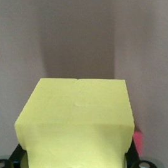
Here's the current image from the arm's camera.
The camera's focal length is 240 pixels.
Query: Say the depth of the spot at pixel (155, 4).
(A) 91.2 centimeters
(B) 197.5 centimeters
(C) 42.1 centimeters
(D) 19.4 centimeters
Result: (D) 19.4 centimeters
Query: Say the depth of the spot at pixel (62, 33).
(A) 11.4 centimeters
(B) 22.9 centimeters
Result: (B) 22.9 centimeters
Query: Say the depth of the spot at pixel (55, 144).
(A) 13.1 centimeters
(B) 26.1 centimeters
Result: (A) 13.1 centimeters
